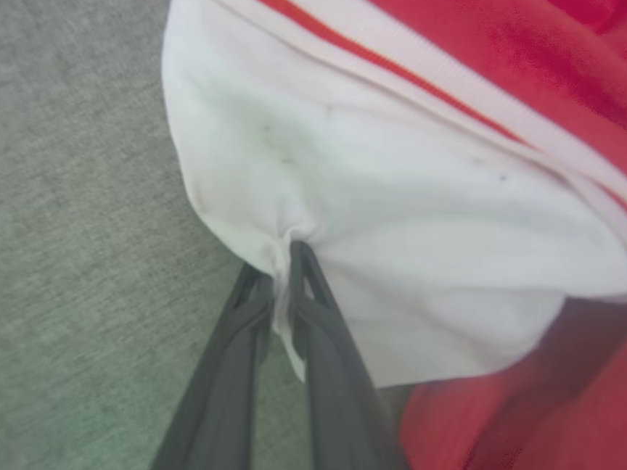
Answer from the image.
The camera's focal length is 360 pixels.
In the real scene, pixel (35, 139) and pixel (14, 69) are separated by 2.0 cm, point to point.
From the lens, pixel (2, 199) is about 8.5 cm away.
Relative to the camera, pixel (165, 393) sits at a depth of 9.4 cm.
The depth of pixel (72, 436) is 8.9 cm.
